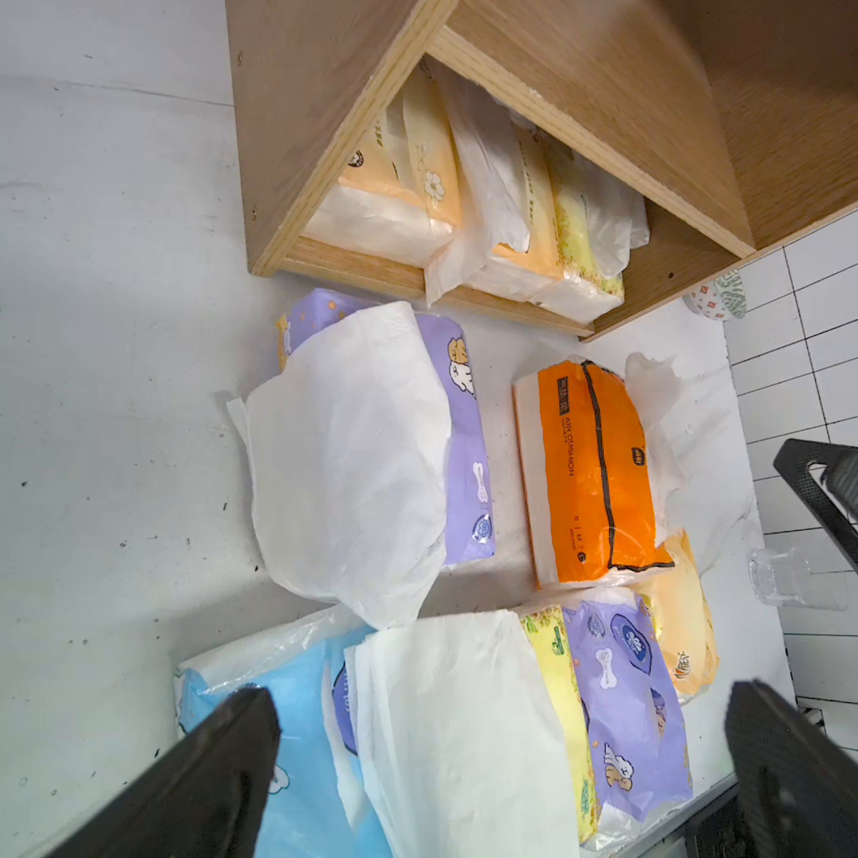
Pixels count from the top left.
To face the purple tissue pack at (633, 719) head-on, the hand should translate 9.8 centimetres right and 20.9 centimetres down.
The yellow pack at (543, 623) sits 28.8 centimetres from the camera.
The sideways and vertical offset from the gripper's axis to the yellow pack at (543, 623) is 3.7 centimetres right and 13.9 centimetres down.
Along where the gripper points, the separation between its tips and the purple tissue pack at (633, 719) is 13.7 centimetres.
